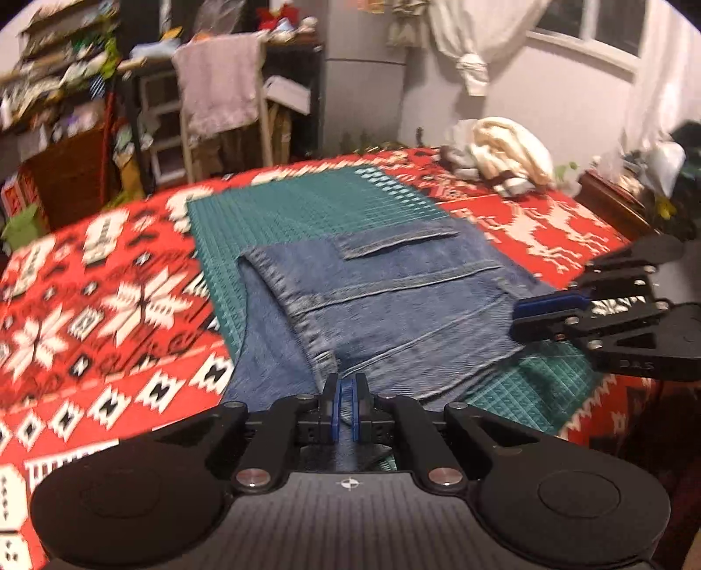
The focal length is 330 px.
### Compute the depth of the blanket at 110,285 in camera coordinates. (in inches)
approximately 10.6 inches

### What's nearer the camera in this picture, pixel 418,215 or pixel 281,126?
pixel 418,215

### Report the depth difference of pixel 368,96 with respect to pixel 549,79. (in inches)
approximately 22.9 inches

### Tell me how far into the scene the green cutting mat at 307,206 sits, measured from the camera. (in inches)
approximately 15.3 inches

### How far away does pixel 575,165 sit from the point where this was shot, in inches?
approximately 39.7 inches

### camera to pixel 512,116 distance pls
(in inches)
approximately 47.1 inches

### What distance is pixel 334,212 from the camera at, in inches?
approximately 15.0 inches

